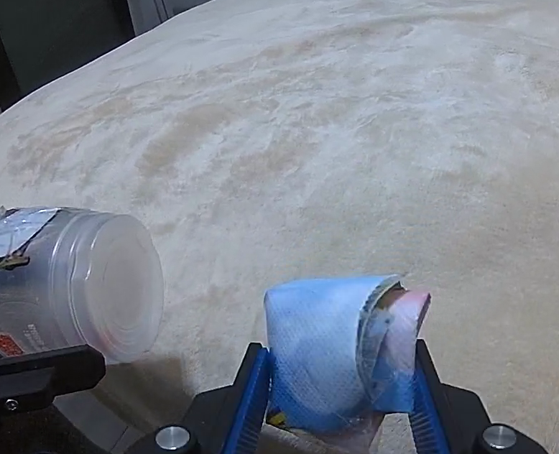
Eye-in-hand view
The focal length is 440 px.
How far does the spot at pixel (58, 177) lie from the point of view of this shot? Tell me briefly.
That's 362 millimeters.

How far does the spot at pixel (160, 16) lie from the point of view of this shot? Tell me briefly.
That's 1515 millimeters.

How far does the spot at pixel (10, 47) lie from the point of view of this shot? Tell me briefly.
That's 1207 millimeters.

How far does the spot at pixel (24, 145) lie from the point of view of this shot? Tell me briefly.
That's 419 millimeters.

How far does the spot at pixel (341, 14) lie from the point of view of this shot? Tell me briefly.
That's 547 millimeters.

How far does the spot at pixel (532, 14) lie from the point of view of this shot? Tell me briefly.
That's 443 millimeters.

